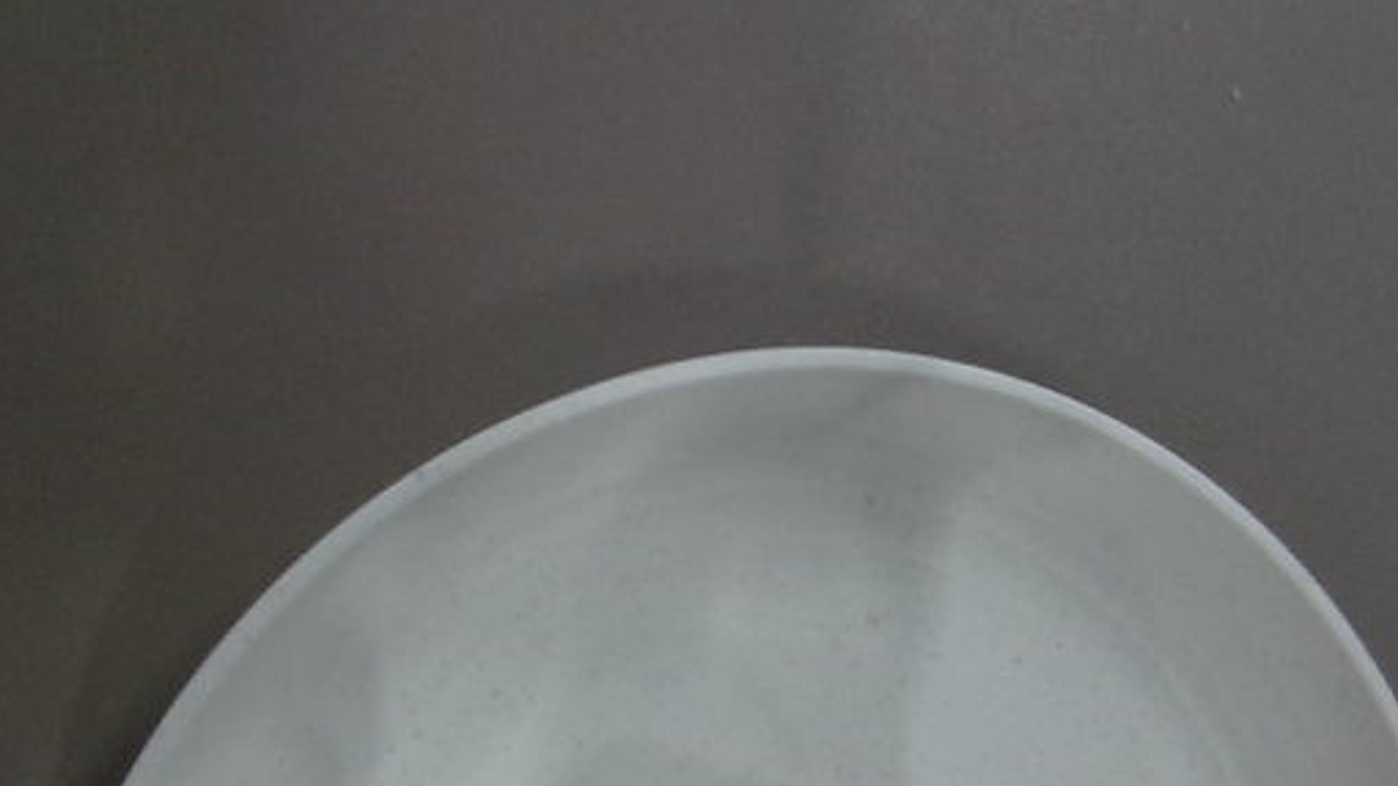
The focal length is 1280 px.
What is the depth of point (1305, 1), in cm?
22.5
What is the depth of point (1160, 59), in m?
0.22
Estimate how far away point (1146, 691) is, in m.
0.20
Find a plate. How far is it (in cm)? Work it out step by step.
Pixel: (885, 619)
Edges: (185, 689), (1388, 689)
Span in the image = 1388 - 185 = 1203 px
Real span ≈ 16.7 cm
Distance from the camera = focal length × real span / span in the image = 1280 × 16.7 / 1203 = 17.8 cm
